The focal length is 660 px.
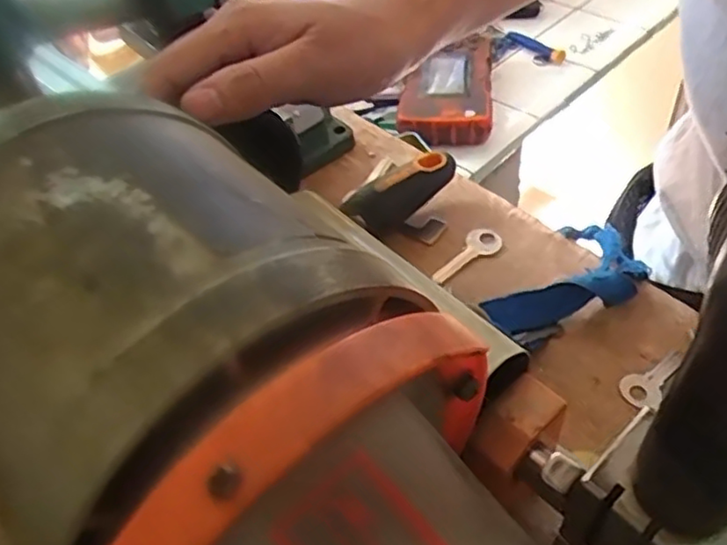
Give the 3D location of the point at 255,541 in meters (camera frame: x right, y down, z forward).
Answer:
(-0.016, 0.040, 0.100)

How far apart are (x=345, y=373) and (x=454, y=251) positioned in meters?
0.261

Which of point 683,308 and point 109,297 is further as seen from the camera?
point 683,308

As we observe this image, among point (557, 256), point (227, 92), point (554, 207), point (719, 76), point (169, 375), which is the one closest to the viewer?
point (169, 375)

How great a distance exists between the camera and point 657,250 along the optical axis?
373mm

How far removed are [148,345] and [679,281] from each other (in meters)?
0.304

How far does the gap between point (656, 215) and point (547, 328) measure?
0.121 meters

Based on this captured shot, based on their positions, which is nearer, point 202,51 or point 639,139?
point 202,51

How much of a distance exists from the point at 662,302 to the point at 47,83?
334 millimetres

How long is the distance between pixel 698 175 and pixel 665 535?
0.232m

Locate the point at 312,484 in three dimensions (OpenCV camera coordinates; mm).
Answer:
(-8, 33, 103)

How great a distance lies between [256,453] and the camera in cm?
10.5

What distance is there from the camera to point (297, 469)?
104 mm

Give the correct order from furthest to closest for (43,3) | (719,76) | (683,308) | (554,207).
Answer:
(554,207) → (683,308) → (43,3) → (719,76)

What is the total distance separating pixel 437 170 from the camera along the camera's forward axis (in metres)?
0.375

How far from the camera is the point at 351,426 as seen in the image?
0.355 feet

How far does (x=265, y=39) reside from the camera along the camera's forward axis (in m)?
0.250

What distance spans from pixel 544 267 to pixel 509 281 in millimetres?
22

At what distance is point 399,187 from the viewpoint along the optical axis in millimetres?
367

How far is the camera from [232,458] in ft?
0.341

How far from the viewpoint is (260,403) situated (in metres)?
0.109

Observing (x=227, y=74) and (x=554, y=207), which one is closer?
(x=227, y=74)

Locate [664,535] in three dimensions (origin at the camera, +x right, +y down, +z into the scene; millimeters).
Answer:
(54, 47, 116)
